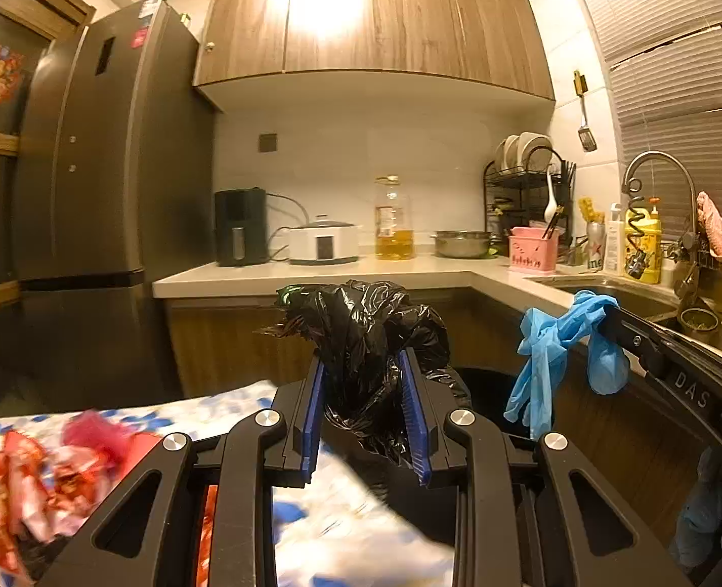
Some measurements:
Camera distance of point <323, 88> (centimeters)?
108.1 cm

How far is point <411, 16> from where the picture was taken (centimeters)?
87.5 cm

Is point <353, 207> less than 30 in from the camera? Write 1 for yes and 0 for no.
0

